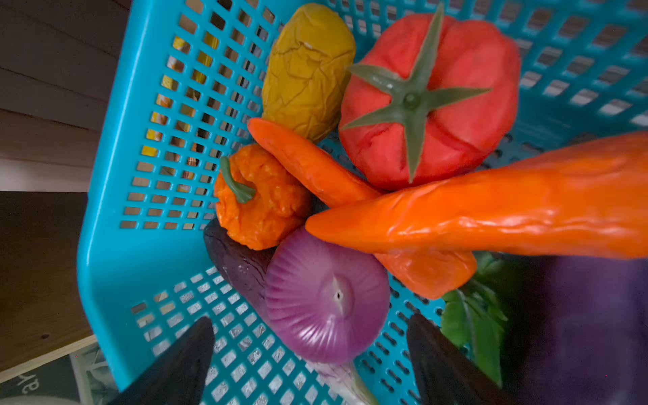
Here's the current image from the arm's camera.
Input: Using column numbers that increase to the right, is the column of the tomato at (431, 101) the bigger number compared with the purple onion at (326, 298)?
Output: yes
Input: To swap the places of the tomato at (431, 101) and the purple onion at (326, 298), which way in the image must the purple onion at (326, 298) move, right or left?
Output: right
